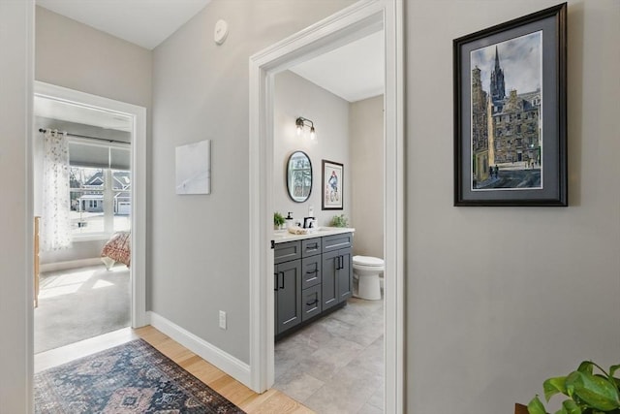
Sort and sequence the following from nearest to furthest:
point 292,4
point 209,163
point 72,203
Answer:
point 292,4 < point 209,163 < point 72,203

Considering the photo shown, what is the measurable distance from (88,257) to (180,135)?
15.3 feet

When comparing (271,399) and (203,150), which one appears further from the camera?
(203,150)

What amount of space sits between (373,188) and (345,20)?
9.53ft

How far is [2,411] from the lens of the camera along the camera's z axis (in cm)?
110

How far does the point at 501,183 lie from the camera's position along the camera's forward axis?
104 cm

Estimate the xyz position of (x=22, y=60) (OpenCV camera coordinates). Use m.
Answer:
(-1.15, -0.59, 1.16)

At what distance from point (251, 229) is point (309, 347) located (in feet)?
4.11

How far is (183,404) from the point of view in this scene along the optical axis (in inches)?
69.6

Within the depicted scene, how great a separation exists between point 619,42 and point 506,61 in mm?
280

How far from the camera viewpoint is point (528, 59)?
0.98 metres

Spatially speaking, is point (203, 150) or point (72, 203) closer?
point (203, 150)

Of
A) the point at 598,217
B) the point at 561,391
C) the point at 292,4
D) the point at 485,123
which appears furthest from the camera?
the point at 292,4

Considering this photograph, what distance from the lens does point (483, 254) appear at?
109cm

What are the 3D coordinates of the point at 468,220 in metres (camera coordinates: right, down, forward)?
(0.62, 0.05, 1.12)

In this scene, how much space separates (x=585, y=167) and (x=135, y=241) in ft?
10.8

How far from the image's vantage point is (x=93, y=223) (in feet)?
18.9

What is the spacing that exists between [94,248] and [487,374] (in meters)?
6.76

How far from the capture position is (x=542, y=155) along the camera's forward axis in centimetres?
96

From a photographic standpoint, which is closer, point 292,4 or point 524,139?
point 524,139

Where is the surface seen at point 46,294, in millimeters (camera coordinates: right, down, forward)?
(-3487, 1156, 3834)

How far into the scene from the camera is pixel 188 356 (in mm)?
2338

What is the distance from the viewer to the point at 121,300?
3723mm
